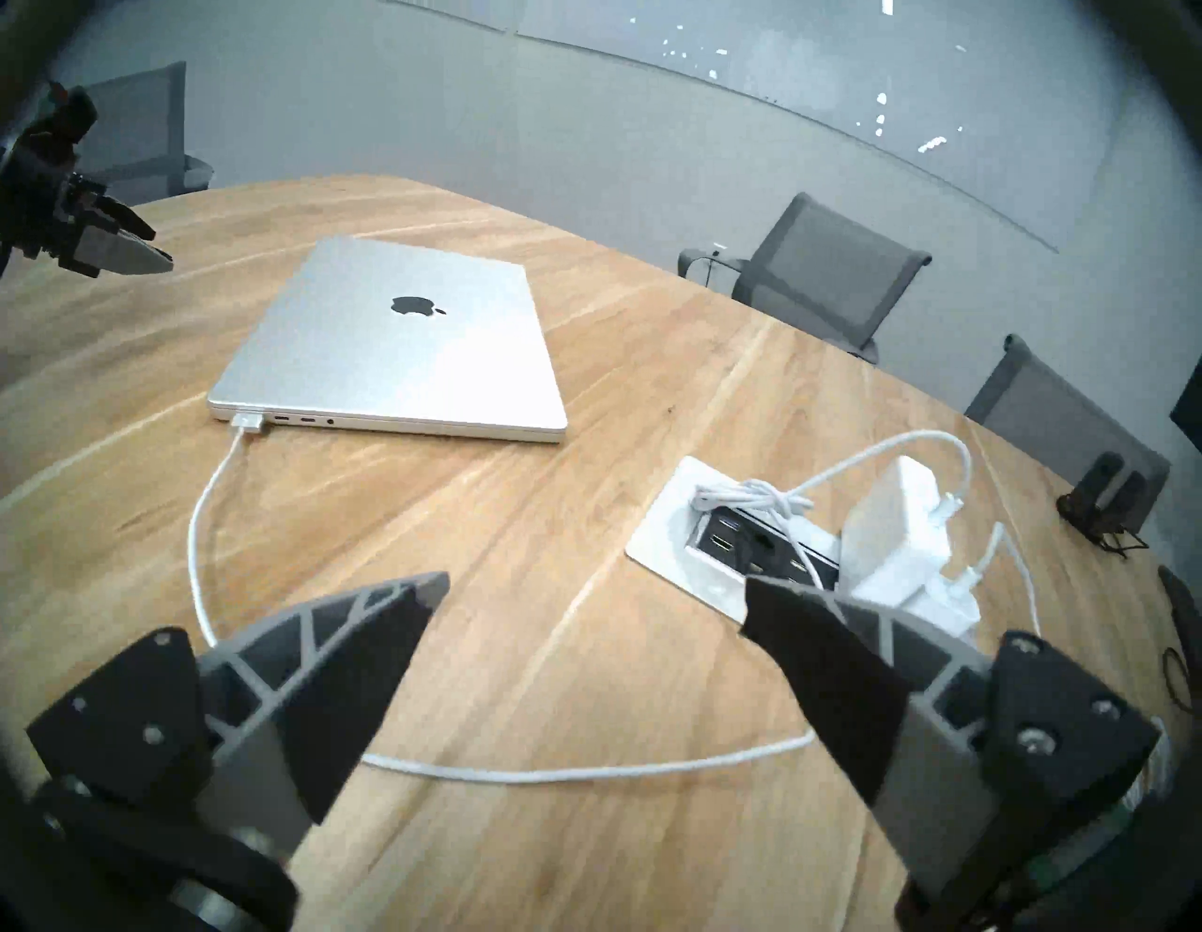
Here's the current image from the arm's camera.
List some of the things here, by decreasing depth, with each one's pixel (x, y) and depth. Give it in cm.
1. gray mesh chair: [818, 271], 122.5 cm
2. silver laptop: [366, 334], 32.6 cm
3. table power socket: [737, 540], 29.0 cm
4. white charging cable: [759, 496], 25.2 cm
5. white power adapter: [895, 539], 23.8 cm
6. white charging cable: [970, 576], 23.1 cm
7. white power adapter: [951, 606], 23.0 cm

